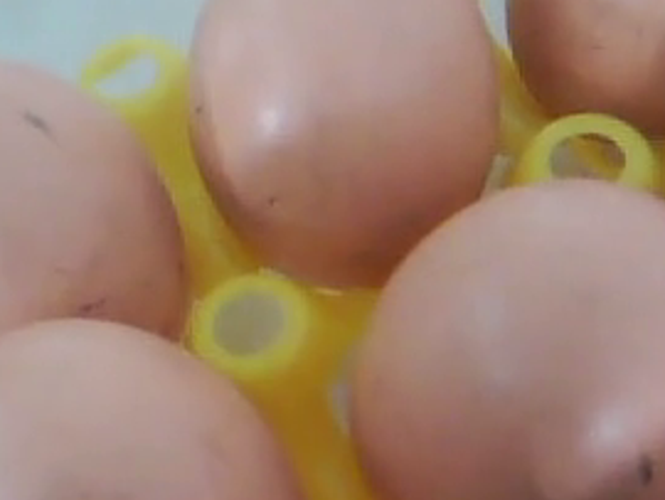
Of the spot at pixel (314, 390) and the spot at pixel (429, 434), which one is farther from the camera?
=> The spot at pixel (314, 390)
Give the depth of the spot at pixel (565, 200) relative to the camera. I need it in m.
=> 0.132 m
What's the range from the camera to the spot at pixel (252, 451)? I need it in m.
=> 0.124 m
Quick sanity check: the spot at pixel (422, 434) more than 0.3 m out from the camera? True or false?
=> False
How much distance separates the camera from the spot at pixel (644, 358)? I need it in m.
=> 0.121 m
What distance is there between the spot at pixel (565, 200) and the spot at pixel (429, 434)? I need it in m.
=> 0.029 m
